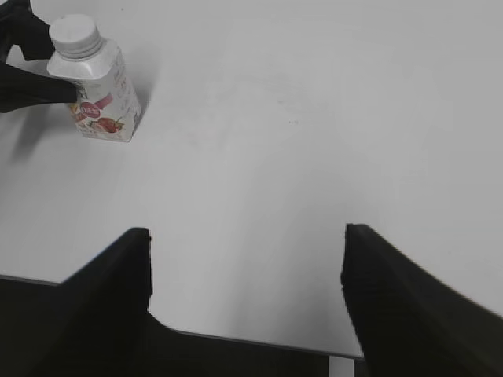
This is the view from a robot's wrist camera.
How far does the TCP still need to travel forward to reach the level of the white cap at column 74, row 33 in cm? Use a full sentence. -> The gripper's remaining advance to be level with the white cap at column 74, row 33 is 25.8 centimetres.
how far left or right do the fingers have to go to be in line with the bottle at column 86, row 59
(in cm) Use a full sentence. -> In the left-right direction, the bottle at column 86, row 59 is displaced from the claw by 13.9 centimetres to the left.
Is the white cap at column 74, row 33 located on the left relative to the gripper in this image? Reply YES or NO. -> YES
What's the forward offset of the bottle at column 86, row 59 from the fingertips along the tool axis in cm? Use a full sentence. -> The forward distance from the fingertips along the approach axis to the bottle at column 86, row 59 is 25.9 centimetres.
